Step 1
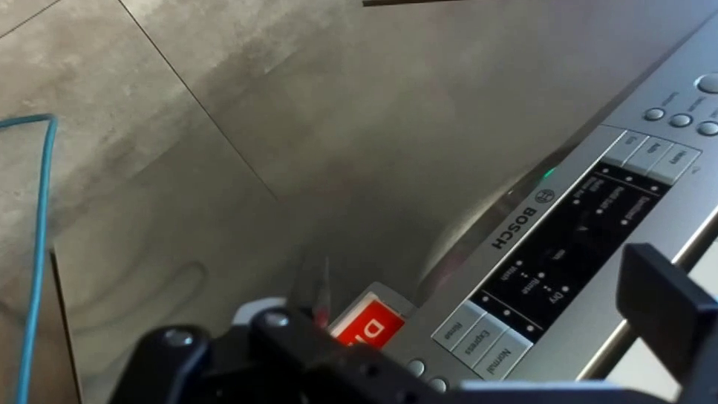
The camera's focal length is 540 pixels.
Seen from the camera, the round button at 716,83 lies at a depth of 13.3 inches.
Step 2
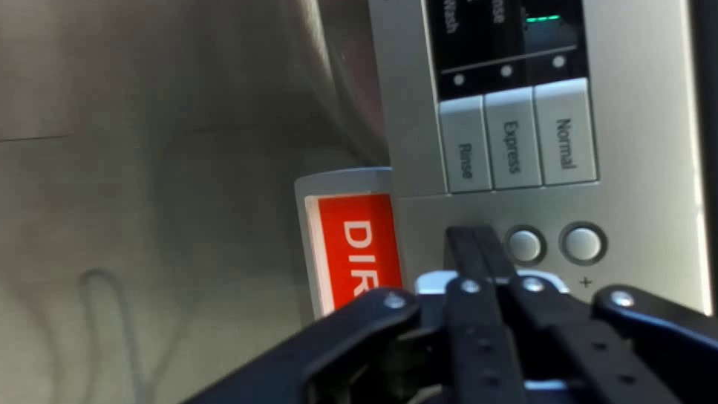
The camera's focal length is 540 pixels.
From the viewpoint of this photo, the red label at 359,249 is 8.8 inches away.
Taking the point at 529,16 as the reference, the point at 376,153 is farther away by 2.1 inches.
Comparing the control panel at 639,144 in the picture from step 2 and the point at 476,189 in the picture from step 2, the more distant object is the point at 476,189 in the picture from step 2.
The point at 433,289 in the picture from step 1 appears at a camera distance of 13.6 inches.
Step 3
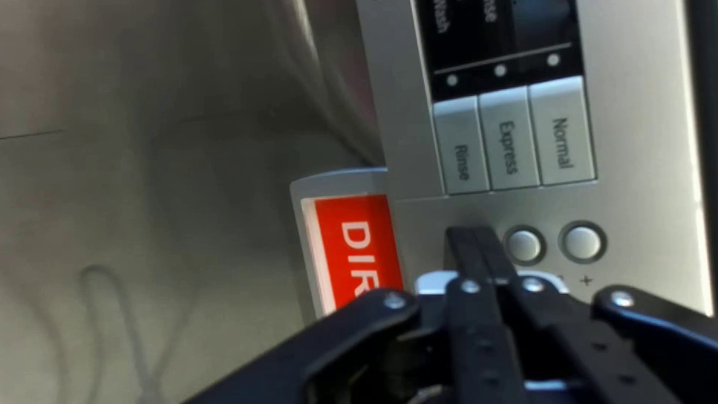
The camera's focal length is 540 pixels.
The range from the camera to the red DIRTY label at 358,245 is 8.8 inches.
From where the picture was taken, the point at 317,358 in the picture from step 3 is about 4.0 inches away.
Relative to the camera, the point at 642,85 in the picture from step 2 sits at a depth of 5.9 inches.
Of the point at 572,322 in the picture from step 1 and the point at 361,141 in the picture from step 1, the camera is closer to the point at 572,322 in the picture from step 1.
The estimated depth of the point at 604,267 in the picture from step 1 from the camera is 11.1 inches.
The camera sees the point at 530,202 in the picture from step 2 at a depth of 6.7 inches.
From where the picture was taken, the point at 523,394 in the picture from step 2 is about 3.3 inches away.
